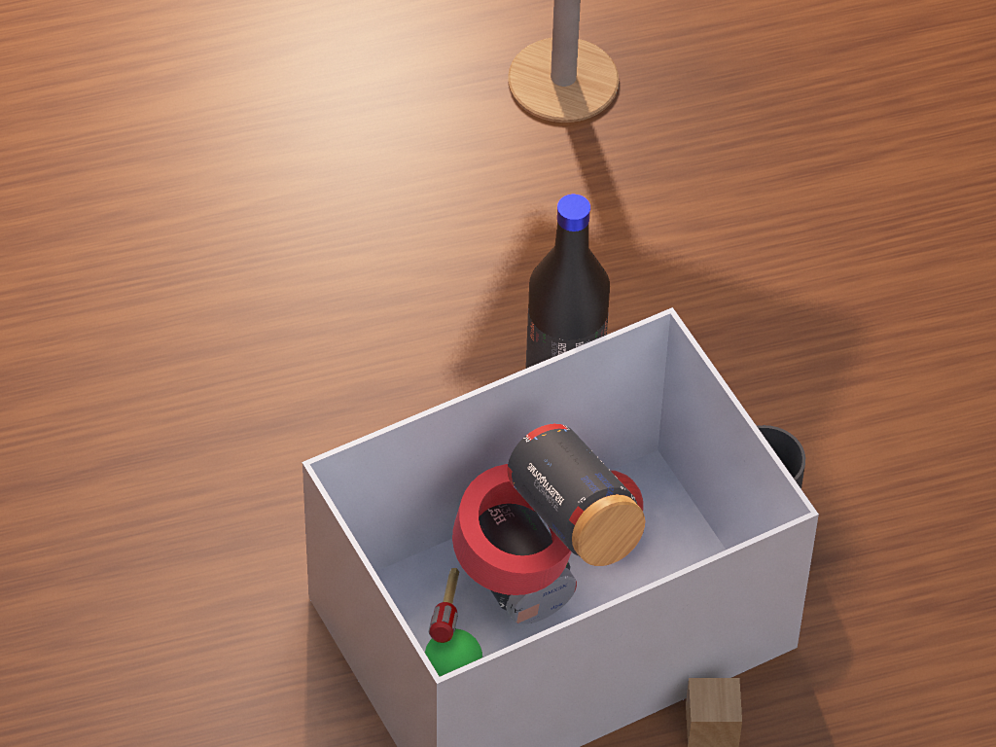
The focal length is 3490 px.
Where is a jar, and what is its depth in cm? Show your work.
Pixel: (576, 495)
Endpoints: (523, 439), (629, 552)
Size in pixels = √((629 − 523)² + (552 − 439)²) = 155 px
True size ≈ 14.3 cm
Distance = focal length × true size / size in pixels = 3490 × 14.3 / 155 = 322.0 cm
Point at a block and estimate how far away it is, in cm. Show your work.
Pixel: (713, 712)
Endpoints: (686, 712), (741, 712)
Size in pixels = 741 − 686 = 55 px
True size ≈ 5.0 cm
Distance = focal length × true size / size in pixels = 3490 × 5.0 / 55 = 317.3 cm
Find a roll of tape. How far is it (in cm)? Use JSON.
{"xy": [490, 558], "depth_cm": 315.3}
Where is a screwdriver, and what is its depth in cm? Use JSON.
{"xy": [445, 612], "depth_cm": 318.5}
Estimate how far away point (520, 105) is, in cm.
364.6
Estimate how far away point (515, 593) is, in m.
3.19
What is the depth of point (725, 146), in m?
3.62
